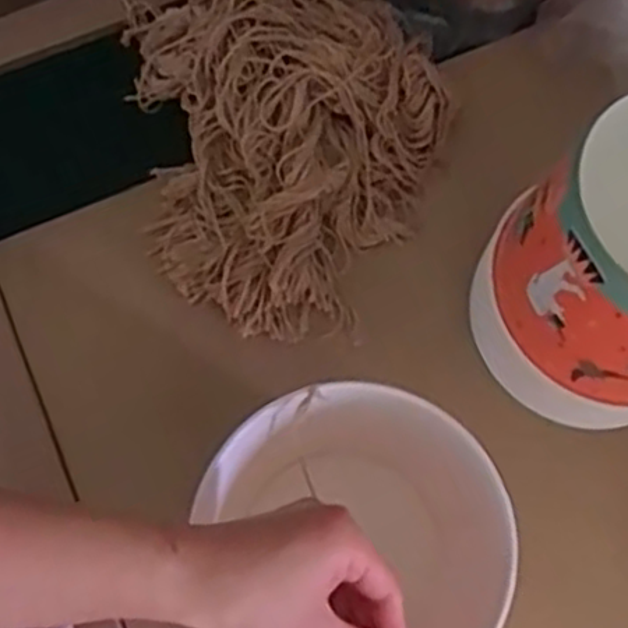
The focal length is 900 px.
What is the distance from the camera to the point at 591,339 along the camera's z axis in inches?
19.64

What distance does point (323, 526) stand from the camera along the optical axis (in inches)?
16.09

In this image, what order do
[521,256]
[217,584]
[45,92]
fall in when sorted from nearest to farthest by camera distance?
[217,584] → [521,256] → [45,92]

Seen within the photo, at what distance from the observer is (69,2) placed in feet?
2.319

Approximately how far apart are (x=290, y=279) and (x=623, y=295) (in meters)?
0.239

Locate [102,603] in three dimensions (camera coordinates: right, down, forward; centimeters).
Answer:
(-8.9, 12.1, 38.5)

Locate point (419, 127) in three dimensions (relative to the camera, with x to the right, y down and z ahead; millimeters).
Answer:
(73, -129, 617)

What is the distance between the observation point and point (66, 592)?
38.0 centimetres

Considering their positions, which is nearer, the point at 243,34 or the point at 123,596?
the point at 123,596

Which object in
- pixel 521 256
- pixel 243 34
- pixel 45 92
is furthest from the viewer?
pixel 45 92

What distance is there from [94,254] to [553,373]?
32.9cm

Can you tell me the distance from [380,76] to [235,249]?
0.507 feet

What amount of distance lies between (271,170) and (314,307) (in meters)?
0.099

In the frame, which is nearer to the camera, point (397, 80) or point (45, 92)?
point (397, 80)

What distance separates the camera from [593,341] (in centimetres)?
49.8

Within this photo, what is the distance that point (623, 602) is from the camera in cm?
59.6

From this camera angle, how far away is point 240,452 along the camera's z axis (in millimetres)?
473

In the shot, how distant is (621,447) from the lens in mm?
619

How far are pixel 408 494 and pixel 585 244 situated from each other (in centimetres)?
23.0

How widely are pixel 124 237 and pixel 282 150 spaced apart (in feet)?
0.449

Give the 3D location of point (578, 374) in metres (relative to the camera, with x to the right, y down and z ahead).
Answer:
(0.156, 0.036, 0.535)

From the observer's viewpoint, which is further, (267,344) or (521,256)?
(267,344)

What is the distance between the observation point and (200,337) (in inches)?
24.64
